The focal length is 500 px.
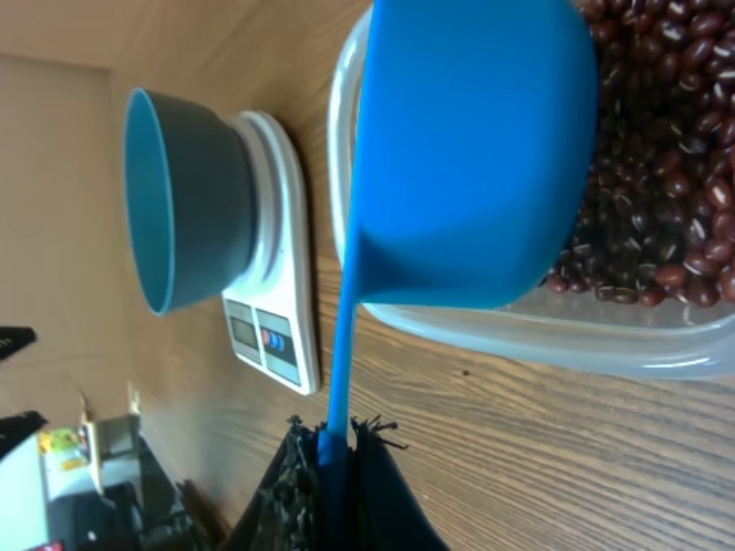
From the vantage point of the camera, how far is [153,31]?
0.71 meters

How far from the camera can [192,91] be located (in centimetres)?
58.2

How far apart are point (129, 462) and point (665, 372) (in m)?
4.38

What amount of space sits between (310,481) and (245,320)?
0.40 metres

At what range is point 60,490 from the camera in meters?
3.42

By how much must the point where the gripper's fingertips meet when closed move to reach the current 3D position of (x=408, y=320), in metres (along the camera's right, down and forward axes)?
(0.018, -0.019, 0.080)

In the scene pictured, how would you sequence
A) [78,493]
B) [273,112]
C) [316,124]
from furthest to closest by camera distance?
[78,493] > [273,112] > [316,124]

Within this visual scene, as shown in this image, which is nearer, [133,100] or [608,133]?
[608,133]

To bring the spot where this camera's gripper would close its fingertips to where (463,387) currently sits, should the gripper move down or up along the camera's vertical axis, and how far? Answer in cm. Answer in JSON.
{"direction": "down", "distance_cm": 2.4}

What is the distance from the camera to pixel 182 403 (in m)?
0.75

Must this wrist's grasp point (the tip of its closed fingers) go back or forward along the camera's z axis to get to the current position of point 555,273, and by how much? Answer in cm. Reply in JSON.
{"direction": "forward", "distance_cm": 7.7}

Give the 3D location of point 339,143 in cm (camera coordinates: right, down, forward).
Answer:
(-1.1, -5.3, 19.9)

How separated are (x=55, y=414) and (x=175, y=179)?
98.9cm

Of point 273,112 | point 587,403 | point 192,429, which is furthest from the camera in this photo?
point 192,429

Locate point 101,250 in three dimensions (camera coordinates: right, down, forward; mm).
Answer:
(-591, -56, 1077)

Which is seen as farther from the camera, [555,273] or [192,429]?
[192,429]

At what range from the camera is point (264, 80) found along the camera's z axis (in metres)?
0.42

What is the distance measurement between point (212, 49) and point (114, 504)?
413.0cm

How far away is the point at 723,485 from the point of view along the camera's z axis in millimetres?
165

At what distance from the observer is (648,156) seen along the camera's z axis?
0.14m

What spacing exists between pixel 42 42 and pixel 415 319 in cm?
101.5

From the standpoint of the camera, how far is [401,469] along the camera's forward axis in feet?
1.01

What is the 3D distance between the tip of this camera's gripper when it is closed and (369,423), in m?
0.25

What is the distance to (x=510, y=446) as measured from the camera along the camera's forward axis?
23.6 cm

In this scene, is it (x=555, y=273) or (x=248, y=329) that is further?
(x=248, y=329)

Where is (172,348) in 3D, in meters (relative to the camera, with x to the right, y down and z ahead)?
(-0.311, 0.116, 0.778)

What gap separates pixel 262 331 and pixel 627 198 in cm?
32.6
